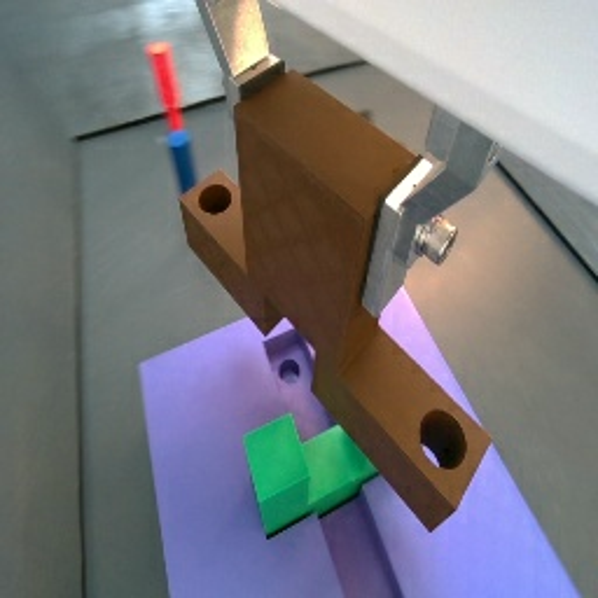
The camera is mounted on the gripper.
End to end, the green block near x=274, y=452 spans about 59 mm.
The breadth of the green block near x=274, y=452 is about 30 mm.
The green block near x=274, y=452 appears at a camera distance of 207 mm.
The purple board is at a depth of 282 mm.
